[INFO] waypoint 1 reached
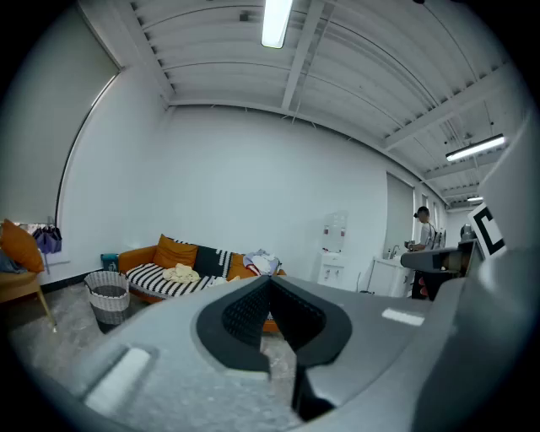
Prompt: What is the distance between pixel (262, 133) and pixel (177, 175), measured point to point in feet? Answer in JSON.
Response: {"result_ft": 4.4}

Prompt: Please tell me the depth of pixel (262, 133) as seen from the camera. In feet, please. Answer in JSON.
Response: {"result_ft": 5.5}

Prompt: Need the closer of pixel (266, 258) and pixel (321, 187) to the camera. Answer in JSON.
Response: {"result": "pixel (266, 258)"}

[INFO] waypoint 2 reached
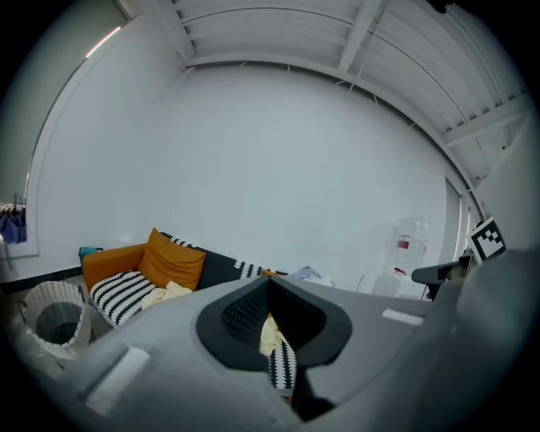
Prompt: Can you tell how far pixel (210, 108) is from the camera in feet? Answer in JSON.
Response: {"result_ft": 3.3}

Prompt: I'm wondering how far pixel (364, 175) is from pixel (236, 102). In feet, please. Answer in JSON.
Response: {"result_ft": 4.6}

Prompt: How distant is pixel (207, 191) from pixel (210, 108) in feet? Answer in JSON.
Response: {"result_ft": 2.9}

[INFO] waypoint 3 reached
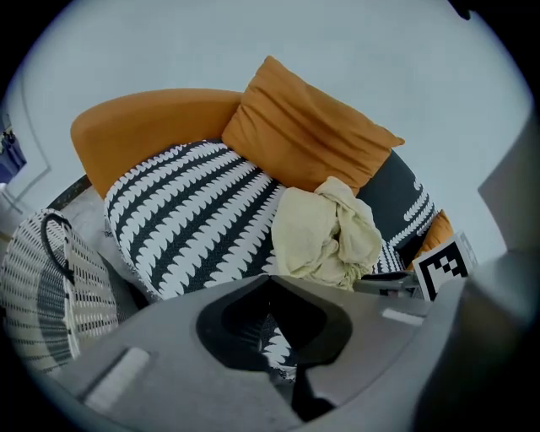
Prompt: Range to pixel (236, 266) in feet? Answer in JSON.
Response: {"result_ft": 0.8}

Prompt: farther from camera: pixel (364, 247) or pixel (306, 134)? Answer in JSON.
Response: {"result": "pixel (306, 134)"}

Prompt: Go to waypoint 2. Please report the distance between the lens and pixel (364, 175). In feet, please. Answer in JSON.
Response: {"result_ft": 3.1}

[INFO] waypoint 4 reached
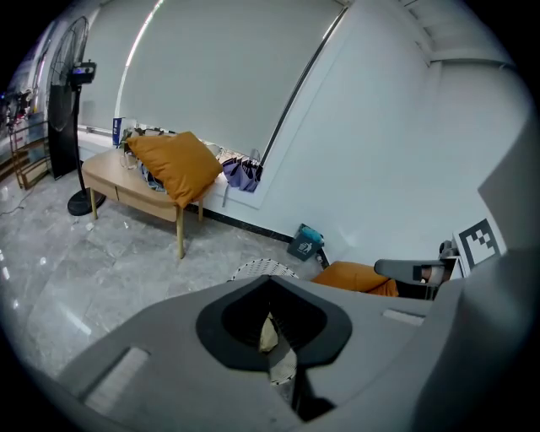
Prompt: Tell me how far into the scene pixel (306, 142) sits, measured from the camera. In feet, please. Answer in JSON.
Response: {"result_ft": 2.4}

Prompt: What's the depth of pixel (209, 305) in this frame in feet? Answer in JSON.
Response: {"result_ft": 0.2}

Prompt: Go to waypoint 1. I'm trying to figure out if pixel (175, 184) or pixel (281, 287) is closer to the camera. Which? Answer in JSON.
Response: {"result": "pixel (281, 287)"}

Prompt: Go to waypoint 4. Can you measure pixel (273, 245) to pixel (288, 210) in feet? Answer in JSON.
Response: {"result_ft": 1.1}

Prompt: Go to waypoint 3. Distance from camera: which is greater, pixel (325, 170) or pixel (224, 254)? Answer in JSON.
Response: {"result": "pixel (325, 170)"}

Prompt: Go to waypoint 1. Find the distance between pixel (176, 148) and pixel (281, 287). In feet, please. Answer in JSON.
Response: {"result_ft": 7.3}

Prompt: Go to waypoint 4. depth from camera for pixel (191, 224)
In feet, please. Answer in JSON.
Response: {"result_ft": 2.9}

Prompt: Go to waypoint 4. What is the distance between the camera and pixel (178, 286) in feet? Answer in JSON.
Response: {"result_ft": 1.9}

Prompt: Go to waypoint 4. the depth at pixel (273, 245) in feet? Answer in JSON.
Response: {"result_ft": 3.6}

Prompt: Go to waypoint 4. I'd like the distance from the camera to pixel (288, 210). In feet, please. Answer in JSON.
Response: {"result_ft": 3.4}

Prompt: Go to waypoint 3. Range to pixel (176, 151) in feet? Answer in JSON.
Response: {"result_ft": 0.9}

